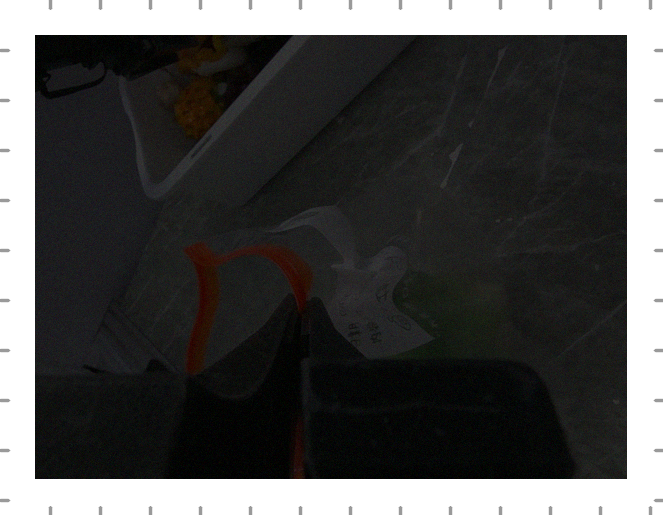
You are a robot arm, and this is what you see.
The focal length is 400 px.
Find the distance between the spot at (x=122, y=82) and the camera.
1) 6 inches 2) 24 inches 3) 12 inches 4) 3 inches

2

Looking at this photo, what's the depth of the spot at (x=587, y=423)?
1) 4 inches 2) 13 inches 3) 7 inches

2

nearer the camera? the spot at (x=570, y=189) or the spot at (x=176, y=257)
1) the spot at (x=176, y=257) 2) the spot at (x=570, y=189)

2

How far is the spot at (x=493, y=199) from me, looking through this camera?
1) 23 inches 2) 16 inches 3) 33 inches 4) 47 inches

2

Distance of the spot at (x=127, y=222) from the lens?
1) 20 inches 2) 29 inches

2

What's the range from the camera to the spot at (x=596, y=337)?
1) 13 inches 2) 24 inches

1

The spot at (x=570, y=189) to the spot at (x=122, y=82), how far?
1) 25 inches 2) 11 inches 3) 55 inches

1

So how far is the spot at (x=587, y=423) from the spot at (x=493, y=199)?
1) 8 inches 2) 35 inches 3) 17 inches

1

